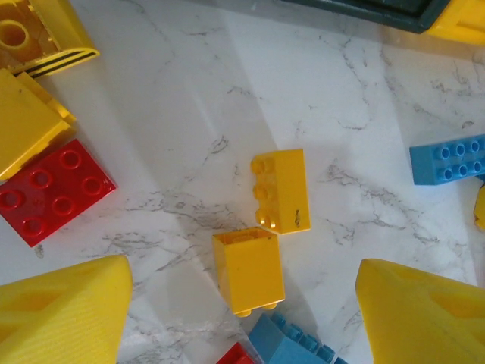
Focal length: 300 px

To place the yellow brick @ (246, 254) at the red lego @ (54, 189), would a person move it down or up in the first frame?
up

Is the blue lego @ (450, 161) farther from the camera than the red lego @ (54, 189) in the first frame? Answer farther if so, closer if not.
farther

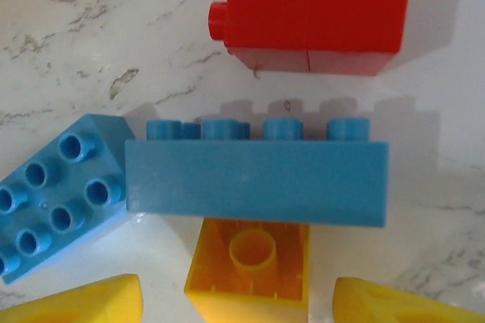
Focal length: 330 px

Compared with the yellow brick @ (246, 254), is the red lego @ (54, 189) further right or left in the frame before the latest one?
left

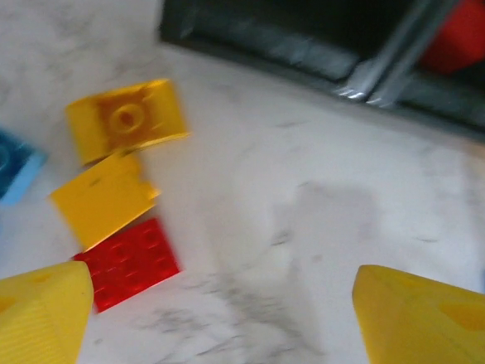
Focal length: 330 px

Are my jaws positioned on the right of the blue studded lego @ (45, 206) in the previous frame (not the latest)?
yes

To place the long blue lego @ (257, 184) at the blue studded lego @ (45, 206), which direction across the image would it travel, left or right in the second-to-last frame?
left

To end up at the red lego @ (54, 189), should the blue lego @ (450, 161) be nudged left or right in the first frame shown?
left

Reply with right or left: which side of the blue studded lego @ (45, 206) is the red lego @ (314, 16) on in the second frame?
right

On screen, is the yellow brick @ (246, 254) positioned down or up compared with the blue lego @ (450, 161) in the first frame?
down

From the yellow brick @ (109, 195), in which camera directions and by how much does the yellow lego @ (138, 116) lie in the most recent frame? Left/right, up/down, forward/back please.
right by 1.1 centimetres; up by 4.0 centimetres; forward by 1.4 centimetres

